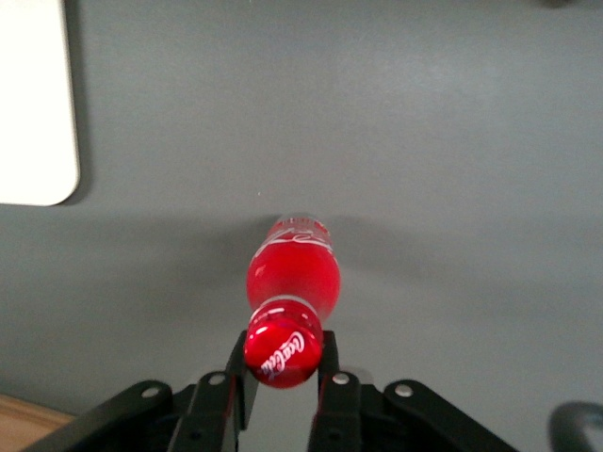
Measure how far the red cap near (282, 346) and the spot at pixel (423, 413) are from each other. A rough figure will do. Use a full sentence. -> The direct distance between the red cap near (282, 346) and the spot at pixel (423, 413) works out to 49 mm.
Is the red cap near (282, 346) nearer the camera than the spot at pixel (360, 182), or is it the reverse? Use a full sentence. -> Between the red cap near (282, 346) and the spot at pixel (360, 182), the lens is nearest to the red cap near (282, 346).
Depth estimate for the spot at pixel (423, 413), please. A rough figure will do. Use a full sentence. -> In this image, the depth of the spot at pixel (423, 413) is roughly 91 mm.
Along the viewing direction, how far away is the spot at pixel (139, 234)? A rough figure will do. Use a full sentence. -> From the lens, the spot at pixel (139, 234) is about 366 mm away.
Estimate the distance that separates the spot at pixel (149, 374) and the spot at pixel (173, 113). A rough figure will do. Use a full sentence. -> distance from the spot at pixel (149, 374) to the spot at pixel (173, 113) is roughly 286 mm
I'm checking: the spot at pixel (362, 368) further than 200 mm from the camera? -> Yes.
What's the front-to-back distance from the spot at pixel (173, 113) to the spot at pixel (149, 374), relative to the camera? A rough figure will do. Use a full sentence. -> The depth of the spot at pixel (149, 374) exceeds that of the spot at pixel (173, 113) by 67 mm.
